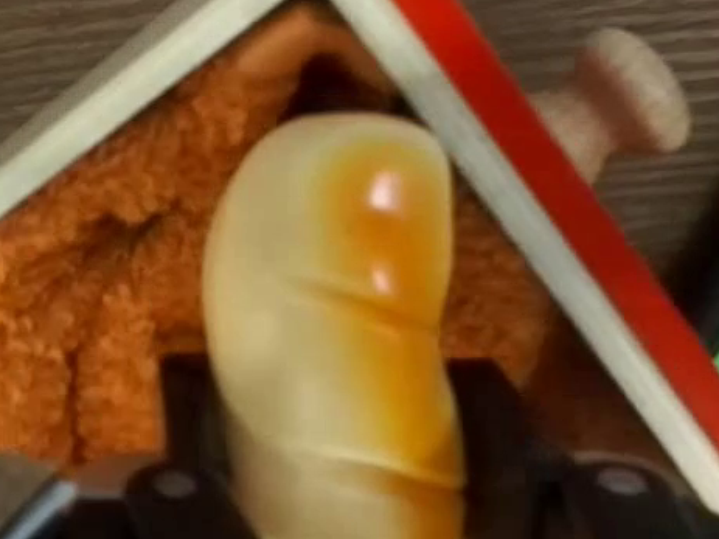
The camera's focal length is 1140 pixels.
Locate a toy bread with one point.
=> (331,261)
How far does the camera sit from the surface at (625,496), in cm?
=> 13.1 cm
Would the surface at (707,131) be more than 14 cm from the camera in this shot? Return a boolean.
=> True
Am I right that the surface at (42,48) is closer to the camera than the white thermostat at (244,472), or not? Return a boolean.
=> There isn't a white thermostat in this view.
